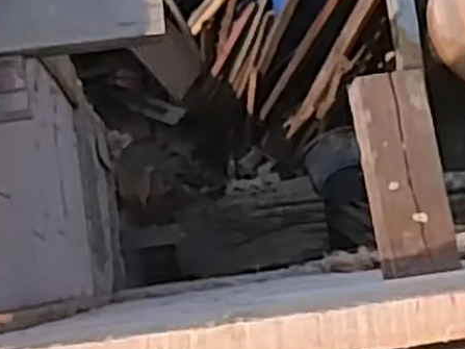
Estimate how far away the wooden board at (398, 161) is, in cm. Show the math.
Endpoints: (385, 72), (422, 274)
Actual span ~ 35.1 cm
Span in pixels = sqrt((422 - 385)**2 + (274 - 72)**2) = 205 px
Focal length ~ 820 px
Distance from the camera = focal length * actual span / span in pixels = 820 * 35.1 / 205 = 140.4 cm
